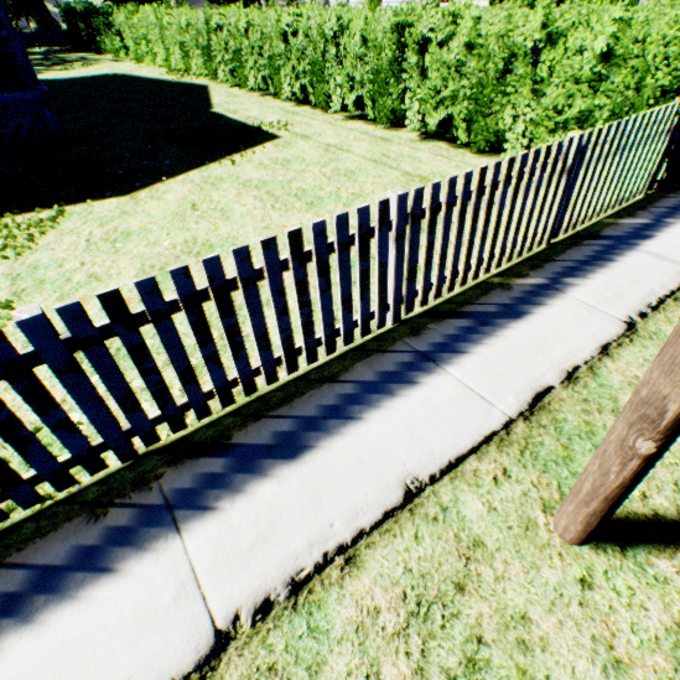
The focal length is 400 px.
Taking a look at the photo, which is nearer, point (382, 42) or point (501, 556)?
point (501, 556)

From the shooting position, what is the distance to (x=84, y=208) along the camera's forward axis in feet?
22.1

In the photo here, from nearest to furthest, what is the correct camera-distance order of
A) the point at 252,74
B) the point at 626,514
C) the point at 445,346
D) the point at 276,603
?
the point at 276,603
the point at 626,514
the point at 445,346
the point at 252,74

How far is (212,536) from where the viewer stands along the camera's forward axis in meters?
2.33

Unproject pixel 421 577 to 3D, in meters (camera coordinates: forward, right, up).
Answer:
(2.07, 0.44, -1.28)

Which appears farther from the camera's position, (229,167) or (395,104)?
(395,104)

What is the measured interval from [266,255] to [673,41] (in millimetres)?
6153

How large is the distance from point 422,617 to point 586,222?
5323 mm

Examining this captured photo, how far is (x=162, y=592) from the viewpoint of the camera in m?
2.12

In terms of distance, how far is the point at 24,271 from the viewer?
5179 millimetres

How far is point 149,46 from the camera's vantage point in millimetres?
20836

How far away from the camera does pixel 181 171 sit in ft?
26.3

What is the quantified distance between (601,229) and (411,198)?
336cm

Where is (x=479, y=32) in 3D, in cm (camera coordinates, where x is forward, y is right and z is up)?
(684, 240, 522)

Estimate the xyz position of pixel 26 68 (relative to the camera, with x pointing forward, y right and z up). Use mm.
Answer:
(9259, -6929, 5997)

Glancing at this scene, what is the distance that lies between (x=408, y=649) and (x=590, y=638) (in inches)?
34.6

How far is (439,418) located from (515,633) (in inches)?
53.0

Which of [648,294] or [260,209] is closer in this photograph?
[648,294]

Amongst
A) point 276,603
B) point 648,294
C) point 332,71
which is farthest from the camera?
point 332,71

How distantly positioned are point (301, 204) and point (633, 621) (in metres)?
6.12

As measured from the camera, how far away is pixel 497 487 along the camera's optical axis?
8.00ft

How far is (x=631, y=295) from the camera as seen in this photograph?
3.92 m

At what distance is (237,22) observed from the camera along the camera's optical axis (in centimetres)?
1315
